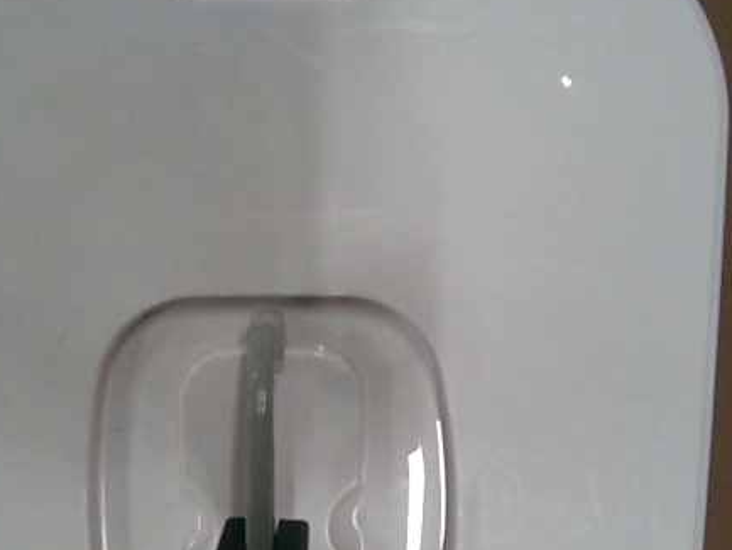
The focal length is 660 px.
Give the depth of the spot at (371, 388) relative to the camera. Measure in mm.
165 millimetres or so.

Could you estimate how far the handle @ (261, 412) is from the camera, in mm?
About 157 millimetres from the camera.

Does the spot at (482, 4) fall at a range of less than 70 millimetres from the camera? (Y/N)
N.

Please tell me the depth of the spot at (558, 154) as seen from the camera. Measure in mm.
Close to 168 millimetres.

Guess how far the spot at (325, 249) is from the lens. Measure in mm.
I'd say 160 millimetres.

